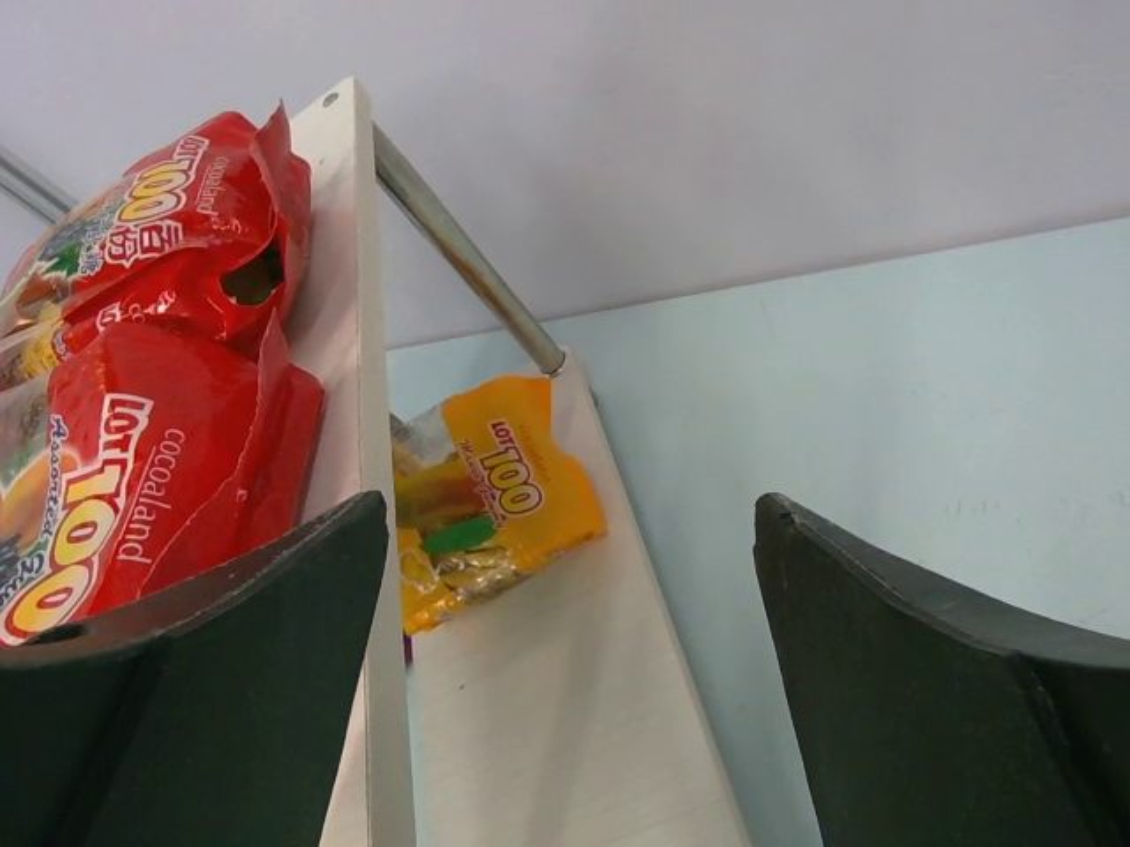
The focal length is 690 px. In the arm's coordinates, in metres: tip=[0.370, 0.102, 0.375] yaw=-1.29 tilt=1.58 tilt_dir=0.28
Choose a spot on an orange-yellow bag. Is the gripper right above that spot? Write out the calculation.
Orange-yellow bag: at (491, 502)
Spot straight below the gripper: (875, 811)
Error right in the picture ≈ -0.189 m
Error up in the picture ≈ 0.193 m
Picture right, in the arm's axes = (cos(yaw), sin(yaw)) = (cos(-1.29), sin(-1.29)) = (0.277, -0.961)
Picture up, in the arm's axes = (-sin(yaw), cos(yaw)) = (0.961, 0.277)
Move = error right × picture right + error up × picture up = -0.189 × (0.277, -0.961) + 0.193 × (0.961, 0.277) = (0.133, 0.235) m
Target = tip + move = (0.370, 0.102) + (0.133, 0.235) = (0.503, 0.337) m
Distance to move = √(0.133² + 0.235²) = 0.270 m
Lined up (within 0.02 m)? 0.270 ≥ 0.02, so no
